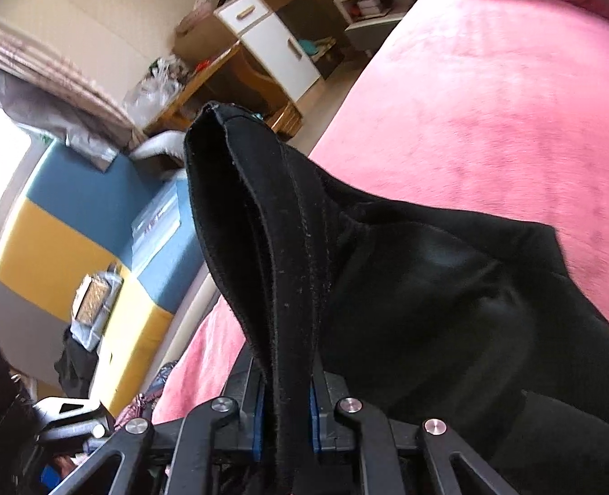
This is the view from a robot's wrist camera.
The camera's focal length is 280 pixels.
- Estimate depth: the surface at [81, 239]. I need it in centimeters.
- The surface at [81, 239] sits about 96 centimeters away.
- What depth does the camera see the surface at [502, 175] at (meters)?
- It's roughly 0.20 meters from the lens.
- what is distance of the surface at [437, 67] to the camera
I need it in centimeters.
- Roughly 32 centimeters from the viewpoint.
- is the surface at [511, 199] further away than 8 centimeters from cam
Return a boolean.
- true
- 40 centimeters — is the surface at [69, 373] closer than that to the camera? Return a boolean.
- false
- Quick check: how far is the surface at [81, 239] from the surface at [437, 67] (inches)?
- 54 inches
